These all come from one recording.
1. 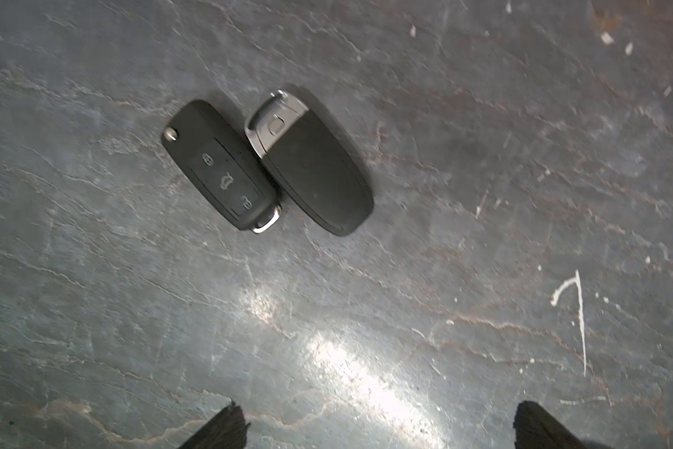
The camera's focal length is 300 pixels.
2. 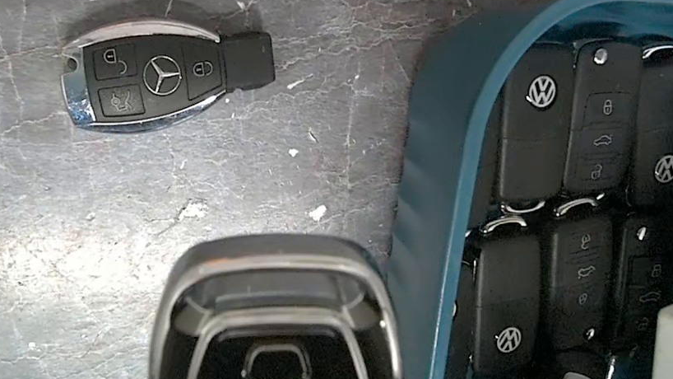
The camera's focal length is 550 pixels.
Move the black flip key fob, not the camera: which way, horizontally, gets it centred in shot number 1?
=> Right.
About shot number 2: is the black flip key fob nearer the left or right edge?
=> Right.
